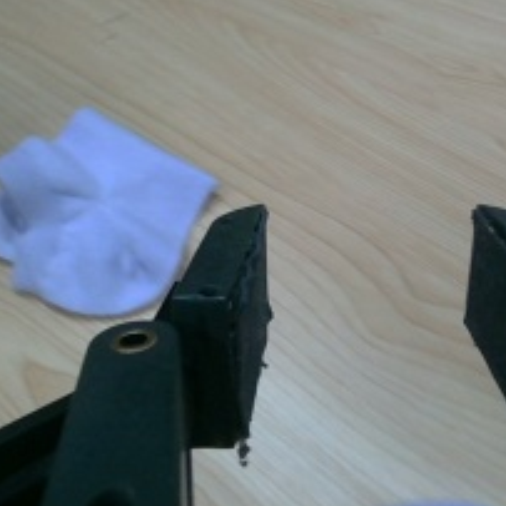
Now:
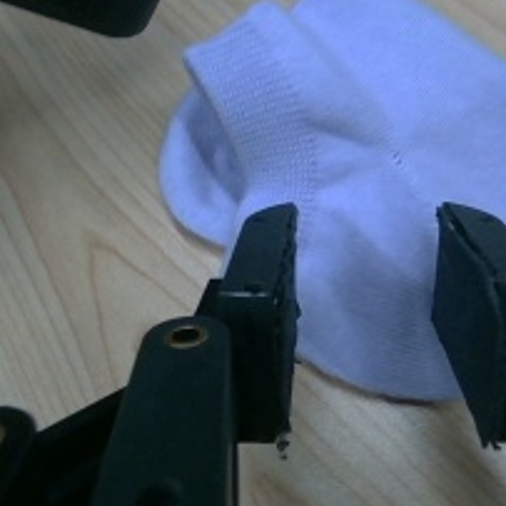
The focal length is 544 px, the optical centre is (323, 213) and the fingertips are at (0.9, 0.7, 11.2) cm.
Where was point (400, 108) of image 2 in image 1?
[107, 180]
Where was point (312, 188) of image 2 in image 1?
[61, 223]
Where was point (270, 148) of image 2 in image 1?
[37, 206]
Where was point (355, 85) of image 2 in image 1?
[82, 171]
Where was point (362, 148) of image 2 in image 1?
[85, 201]
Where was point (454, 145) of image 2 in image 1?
[136, 195]
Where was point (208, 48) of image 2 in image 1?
[0, 160]
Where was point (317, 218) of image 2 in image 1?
[64, 237]
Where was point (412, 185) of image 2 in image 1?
[110, 217]
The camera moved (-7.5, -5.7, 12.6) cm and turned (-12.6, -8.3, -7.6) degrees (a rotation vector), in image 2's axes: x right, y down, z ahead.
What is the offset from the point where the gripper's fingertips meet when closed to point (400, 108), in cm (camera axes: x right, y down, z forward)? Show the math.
In image 1: (107, 180)
Lens distortion: small
With the camera's turn undone = (107, 180) rotated by (12.6, 8.3, 7.6) degrees = (201, 37)
Shift in x = 201 − 400 = -199 px
Pixels from centre = 201 − 323 = -122 px
Depth = (focal length × move right − pixels from centre × move ahead) ÷ shift = (544 × (-7.5) − (-122) × 12.6) ÷ (-199) = (-4080 − (-1537.2)) ÷ (-199) = -2542.8 ÷ (-199) = 12.8 cm
Right of the camera = (x − centre x) × depth ÷ focal length = (400 − 323) × 12.8 ÷ 544 = 1.8 cm
Down from the camera = (y − centre y) × depth ÷ focal length = (108 − 213) × 12.8 ÷ 544 = -2.5 cm
From the fingertips = (right, down, depth) − fingertips = (1.8, -2.5, 12.8) − (0.9, 0.7, 11.2) = (0.9, -3.2, 1.6) cm
Between the fingers? no
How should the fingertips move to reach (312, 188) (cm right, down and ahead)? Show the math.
In image 1: (61, 223)
Lens distortion: small
With the camera's turn undone = (61, 223) rotated by (12.6, 8.3, 7.6) degrees = (156, 76)
Shift in x = 156 − 312 = -156 px
Pixels from centre = 156 − 323 = -167 px
Depth = (focal length × move right − pixels from centre × move ahead) ÷ shift = (544 × (-7.5) − (-167) × 12.6) ÷ (-156) = (-4080 − (-2104.2)) ÷ (-156) = -1975.8 ÷ (-156) = 12.7 cm
Right of the camera = (x − centre x) × depth ÷ focal length = (312 − 323) × 12.7 ÷ 544 = -0.3 cm
Down from the camera = (y − centre y) × depth ÷ focal length = (188 − 213) × 12.7 ÷ 544 = -0.6 cm
From the fingertips = (right, down, depth) − fingertips = (-0.3, -0.6, 12.7) − (0.9, 0.7, 11.2) = (-1.2, -1.3, 1.5) cm
Between the fingers? no
